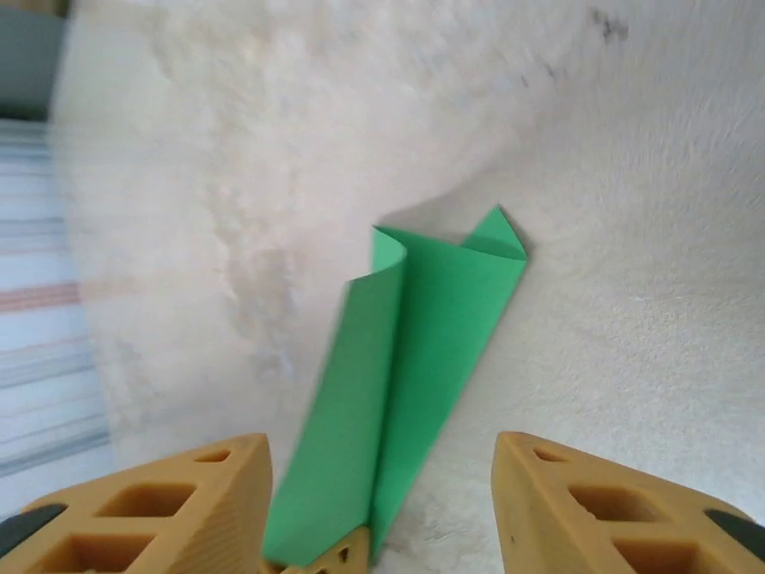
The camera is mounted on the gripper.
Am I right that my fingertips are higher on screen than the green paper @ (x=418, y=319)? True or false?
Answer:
false
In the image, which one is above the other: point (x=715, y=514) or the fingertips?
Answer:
the fingertips
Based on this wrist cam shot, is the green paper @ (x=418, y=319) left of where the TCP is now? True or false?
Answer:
false
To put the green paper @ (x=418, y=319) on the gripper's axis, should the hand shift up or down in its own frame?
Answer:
down
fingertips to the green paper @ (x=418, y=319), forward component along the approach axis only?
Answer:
8.9 cm
